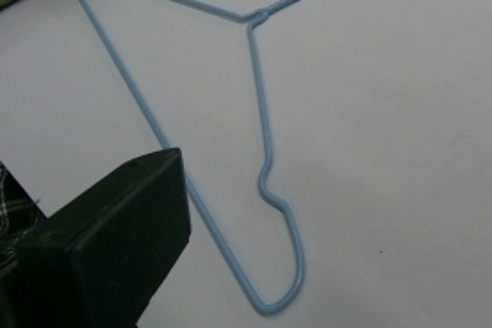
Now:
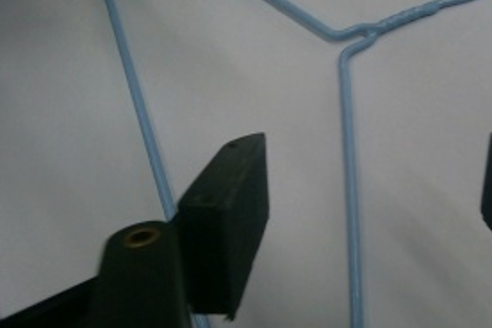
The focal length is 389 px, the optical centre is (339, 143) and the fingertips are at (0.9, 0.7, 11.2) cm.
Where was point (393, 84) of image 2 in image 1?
[280, 37]
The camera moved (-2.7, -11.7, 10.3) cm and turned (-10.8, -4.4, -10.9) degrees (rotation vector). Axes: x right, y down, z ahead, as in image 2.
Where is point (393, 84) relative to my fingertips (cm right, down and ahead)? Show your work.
Same point in image 1: (280, 37)
Lens distortion: small
With the camera's turn undone = (280, 37) rotated by (10.8, 4.4, 10.9) degrees = (337, -53)
Disparity in y = -53 - 84 = -137 px
Pixels from centre = -53 - 143 = -196 px
Depth = (focal length * move down - pixels from centre * move ahead) / disparity = (389 * (-11.7) - (-196) * 10.3) / (-137) = (-4551.3 - (-2018.8)) / (-137) = -2532.5 / (-137) = 18.5 cm
Right of the camera = (x - centre x) * depth / focal length = (393 - 339) * 18.5 / 389 = 2.6 cm
Down from the camera = (y - centre y) * depth / focal length = (84 - 143) * 18.5 / 389 = -2.8 cm
From the fingertips = (right, down, depth) - fingertips = (2.6, -2.8, 18.5) - (0.9, 0.7, 11.2) = (1.7, -3.5, 7.3) cm
Would closing now pinch that exact spot? no
